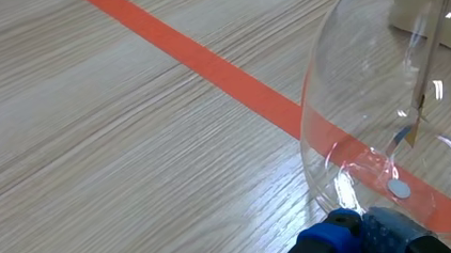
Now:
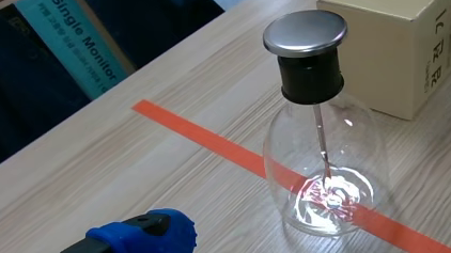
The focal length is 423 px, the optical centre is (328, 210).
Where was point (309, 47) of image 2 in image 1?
out of view
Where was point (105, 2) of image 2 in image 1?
out of view
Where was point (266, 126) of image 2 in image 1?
[287, 47]
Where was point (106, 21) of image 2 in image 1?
out of view
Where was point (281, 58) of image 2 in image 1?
out of view
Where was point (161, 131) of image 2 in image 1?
[116, 31]
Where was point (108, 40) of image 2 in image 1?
out of view
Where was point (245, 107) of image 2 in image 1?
[254, 15]
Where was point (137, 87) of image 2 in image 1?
out of view
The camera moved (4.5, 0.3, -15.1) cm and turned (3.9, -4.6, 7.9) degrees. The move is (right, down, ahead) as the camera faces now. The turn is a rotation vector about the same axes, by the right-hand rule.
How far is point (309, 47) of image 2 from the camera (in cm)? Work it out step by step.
Match in image 1: out of view, so can't triangulate
Depth by eye ≈ 22.7 cm
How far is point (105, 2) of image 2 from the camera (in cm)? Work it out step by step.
Match in image 1: out of view, so can't triangulate
Depth by eye ≈ 53.8 cm
